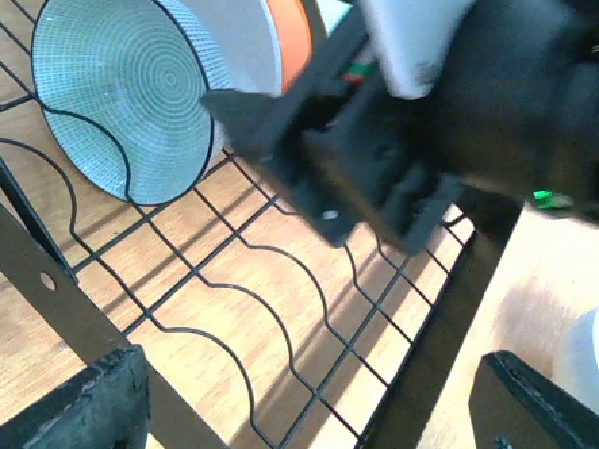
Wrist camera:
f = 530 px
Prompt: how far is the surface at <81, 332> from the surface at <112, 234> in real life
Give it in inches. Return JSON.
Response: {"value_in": 3.2}

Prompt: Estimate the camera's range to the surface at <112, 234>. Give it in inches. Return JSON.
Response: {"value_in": 11.3}

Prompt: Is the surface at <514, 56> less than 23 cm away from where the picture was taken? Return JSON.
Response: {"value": true}

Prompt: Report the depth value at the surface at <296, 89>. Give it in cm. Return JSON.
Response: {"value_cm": 13.8}

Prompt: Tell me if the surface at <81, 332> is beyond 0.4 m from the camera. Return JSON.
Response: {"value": false}

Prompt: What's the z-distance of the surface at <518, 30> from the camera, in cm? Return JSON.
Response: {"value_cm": 12.0}

